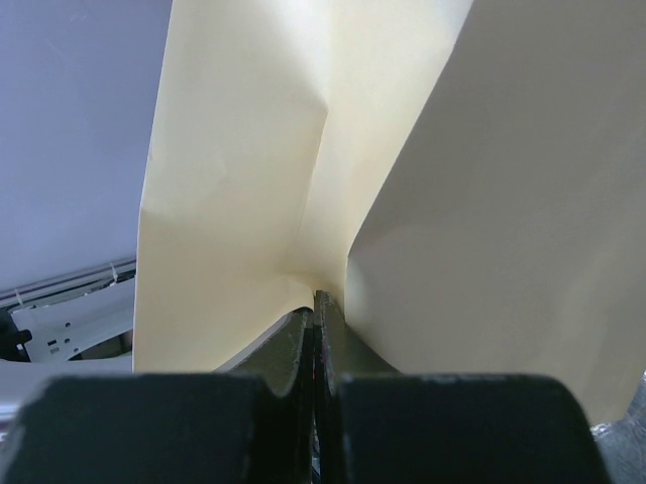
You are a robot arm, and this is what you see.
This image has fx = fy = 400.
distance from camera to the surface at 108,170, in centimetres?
73.1
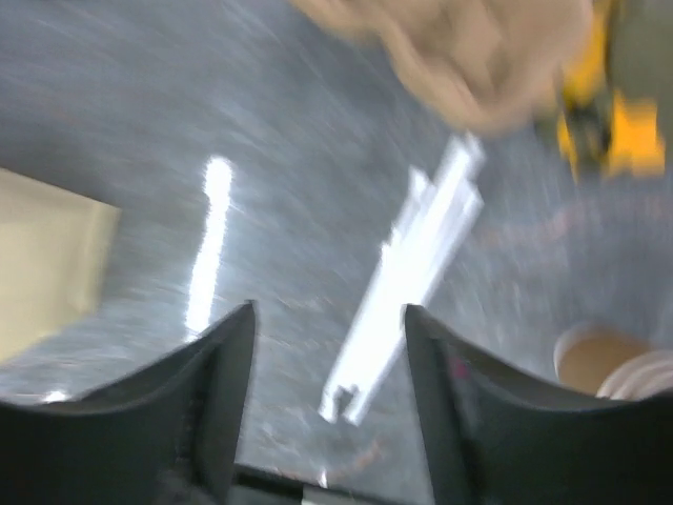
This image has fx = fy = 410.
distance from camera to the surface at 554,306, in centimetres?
35.5
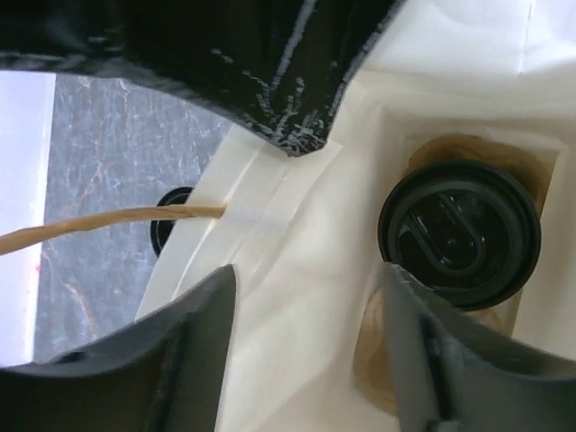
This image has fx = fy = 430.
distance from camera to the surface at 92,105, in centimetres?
54.5
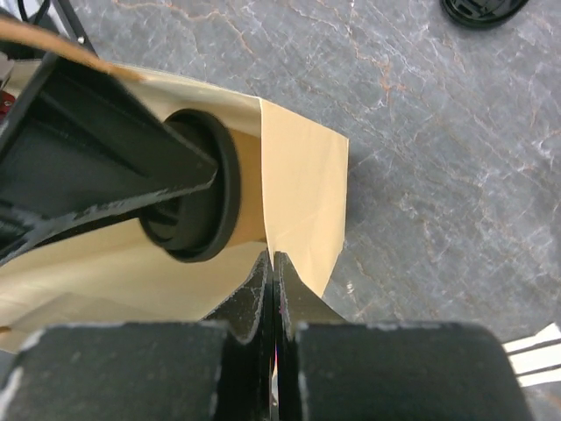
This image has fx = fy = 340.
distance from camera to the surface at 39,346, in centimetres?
3.3
